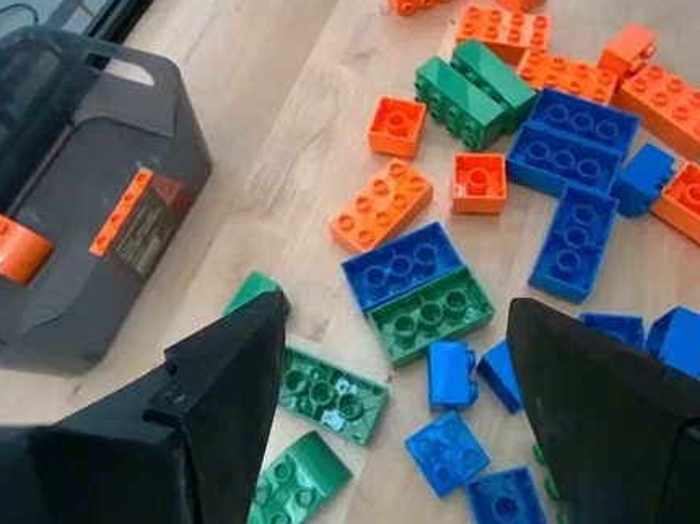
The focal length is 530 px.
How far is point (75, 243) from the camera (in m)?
0.362
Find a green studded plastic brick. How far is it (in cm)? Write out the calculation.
Location: (336, 399)
Edges: (315, 424), (339, 368)
Size in pixels = sqrt((339 - 315)^2 + (424 - 368)^2) = 61 px
Real size ≈ 3.3 cm
Distance from the camera = focal length * real size / size in pixels = 530 * 3.3 / 61 = 28.7 cm
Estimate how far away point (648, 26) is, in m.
0.398
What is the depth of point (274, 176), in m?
0.373
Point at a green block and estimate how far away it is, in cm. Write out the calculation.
Location: (440, 311)
Edges: (379, 341), (482, 291)
Size in pixels = sqrt((482 - 379)^2 + (341 - 291)^2) = 114 px
Real size ≈ 6.6 cm
Distance from the camera = focal length * real size / size in pixels = 530 * 6.6 / 114 = 30.7 cm
